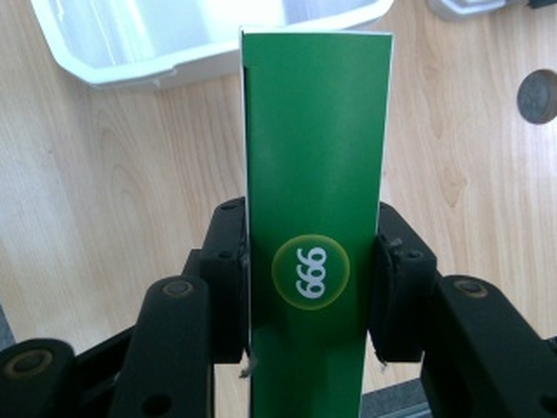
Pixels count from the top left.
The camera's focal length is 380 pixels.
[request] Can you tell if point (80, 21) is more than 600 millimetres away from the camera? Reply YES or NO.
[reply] NO
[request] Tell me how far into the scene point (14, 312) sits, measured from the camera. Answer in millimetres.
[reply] ~317 millimetres
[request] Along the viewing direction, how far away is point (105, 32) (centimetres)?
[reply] ~28.5 centimetres
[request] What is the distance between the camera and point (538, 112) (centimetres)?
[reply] ~35.4 centimetres
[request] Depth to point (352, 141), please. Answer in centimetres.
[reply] ~7.9 centimetres
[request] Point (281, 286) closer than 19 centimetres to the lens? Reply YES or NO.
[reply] YES
